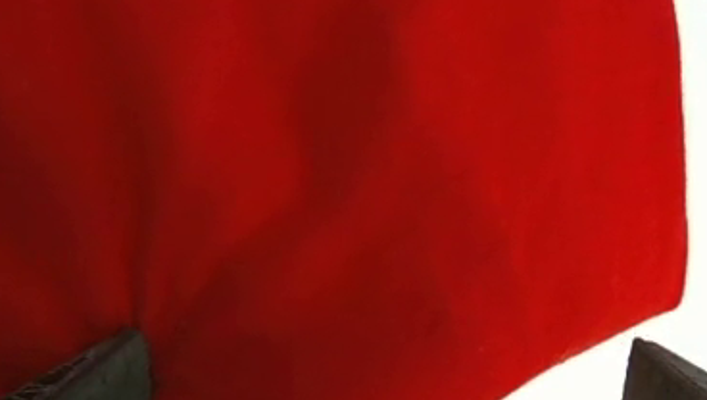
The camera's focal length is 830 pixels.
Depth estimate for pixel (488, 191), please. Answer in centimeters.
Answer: approx. 17.9 cm
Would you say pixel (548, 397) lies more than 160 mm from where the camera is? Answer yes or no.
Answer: yes
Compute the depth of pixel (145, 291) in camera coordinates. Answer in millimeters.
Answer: approx. 144 mm
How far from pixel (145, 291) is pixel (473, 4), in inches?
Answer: approx. 3.4 in
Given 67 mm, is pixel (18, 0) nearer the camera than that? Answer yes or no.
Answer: no
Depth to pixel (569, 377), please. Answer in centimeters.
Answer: approx. 24.2 cm
